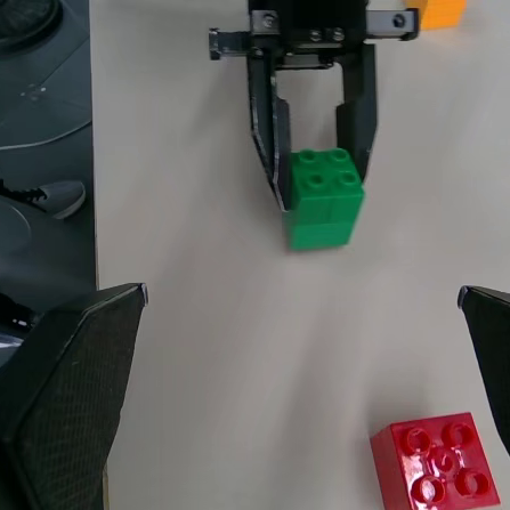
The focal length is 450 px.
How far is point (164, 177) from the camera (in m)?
0.253
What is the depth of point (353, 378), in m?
0.197
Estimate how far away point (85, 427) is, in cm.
6.8
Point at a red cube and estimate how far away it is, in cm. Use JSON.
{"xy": [432, 468], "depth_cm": 16.1}
